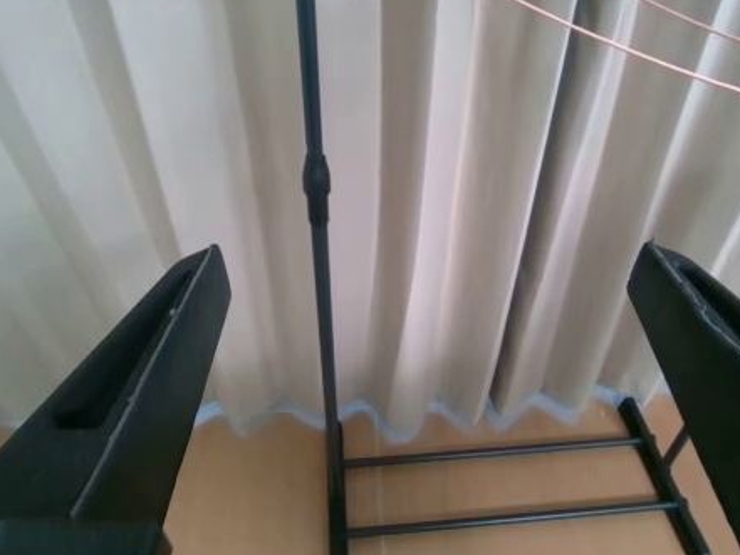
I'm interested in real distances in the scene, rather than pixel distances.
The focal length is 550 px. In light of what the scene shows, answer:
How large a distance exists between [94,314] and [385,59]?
781 mm

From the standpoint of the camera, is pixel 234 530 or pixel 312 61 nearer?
pixel 312 61

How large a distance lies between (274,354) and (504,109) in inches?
29.23

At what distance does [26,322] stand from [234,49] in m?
0.750

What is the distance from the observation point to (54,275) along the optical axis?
3.527 ft

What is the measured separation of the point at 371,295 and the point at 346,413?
40.3 centimetres

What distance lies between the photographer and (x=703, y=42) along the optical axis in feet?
2.518

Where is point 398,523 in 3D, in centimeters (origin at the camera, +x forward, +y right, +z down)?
(119.9, 6.4, 54.1)

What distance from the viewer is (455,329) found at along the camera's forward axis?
1215mm

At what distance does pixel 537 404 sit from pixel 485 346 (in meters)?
0.358

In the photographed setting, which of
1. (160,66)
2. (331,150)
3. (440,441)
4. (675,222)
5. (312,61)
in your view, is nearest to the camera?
(312,61)

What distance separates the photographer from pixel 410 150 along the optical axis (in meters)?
0.878

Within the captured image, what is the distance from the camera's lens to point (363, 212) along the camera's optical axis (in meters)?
1.000

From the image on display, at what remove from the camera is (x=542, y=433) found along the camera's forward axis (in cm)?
136.6

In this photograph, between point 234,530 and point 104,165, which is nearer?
point 104,165

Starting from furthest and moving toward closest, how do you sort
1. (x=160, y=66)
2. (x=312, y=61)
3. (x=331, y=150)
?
(x=331, y=150) > (x=160, y=66) > (x=312, y=61)

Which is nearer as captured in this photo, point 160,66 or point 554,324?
point 160,66

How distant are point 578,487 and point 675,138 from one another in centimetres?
80.8

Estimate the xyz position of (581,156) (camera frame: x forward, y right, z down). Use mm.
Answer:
(901, 351, -201)

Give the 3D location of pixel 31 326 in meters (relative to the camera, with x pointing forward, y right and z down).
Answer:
(1.160, -0.697, 0.101)

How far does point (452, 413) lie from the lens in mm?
1391

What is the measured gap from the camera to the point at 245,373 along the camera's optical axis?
1.276 meters

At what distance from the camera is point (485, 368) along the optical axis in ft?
3.996
